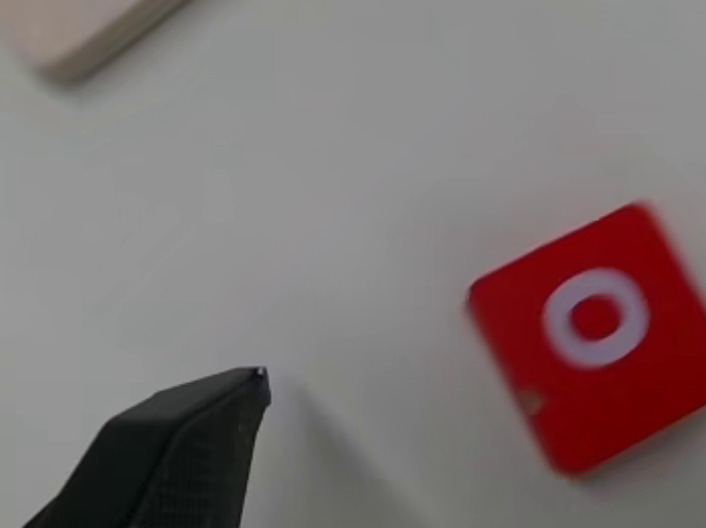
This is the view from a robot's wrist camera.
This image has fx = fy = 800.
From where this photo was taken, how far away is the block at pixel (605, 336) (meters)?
0.106 m

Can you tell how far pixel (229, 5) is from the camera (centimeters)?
13.8 cm

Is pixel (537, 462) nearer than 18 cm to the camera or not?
Yes

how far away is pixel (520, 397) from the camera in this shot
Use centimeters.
10.8 cm

